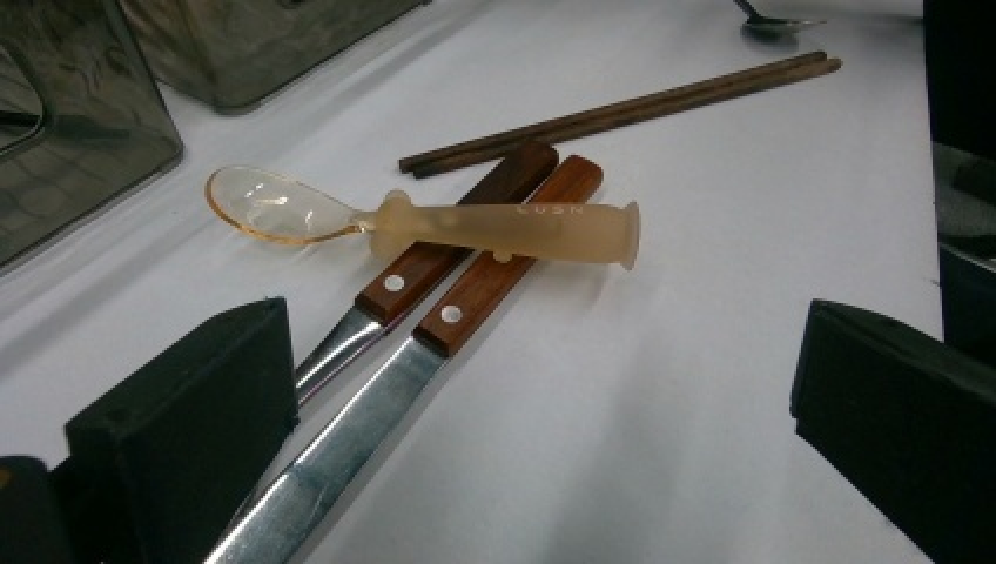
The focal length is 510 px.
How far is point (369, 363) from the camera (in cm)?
14.1
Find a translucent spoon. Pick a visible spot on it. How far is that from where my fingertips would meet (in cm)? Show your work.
Where the fingertips would meet: at (544, 311), depth ~ 11.2 cm
Translucent spoon: at (287, 215), depth ~ 15.8 cm
Forward = object depth - fingertip depth = 15.8 - 11.2 = 4.6 cm
Right of the fingertips ~ -7.5 cm
Down from the fingertips ~ -2.7 cm
Straight-line distance = sqrt(forward**2 + right**2 + down**2) = sqrt(4.6**2 + (-7.5)**2 + (-2.7)**2) = 9.2 cm
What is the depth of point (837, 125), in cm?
24.2
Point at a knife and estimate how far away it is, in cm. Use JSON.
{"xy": [278, 522], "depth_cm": 11.3}
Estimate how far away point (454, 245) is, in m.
0.159
